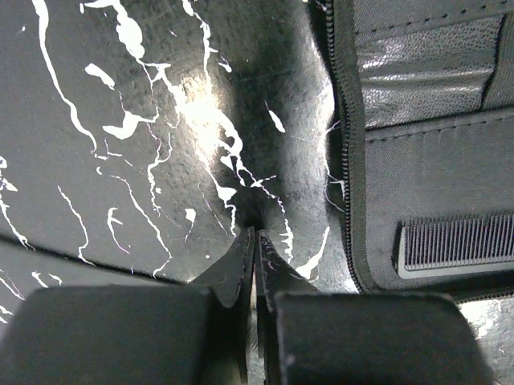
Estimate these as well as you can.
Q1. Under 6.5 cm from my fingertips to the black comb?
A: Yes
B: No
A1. B: No

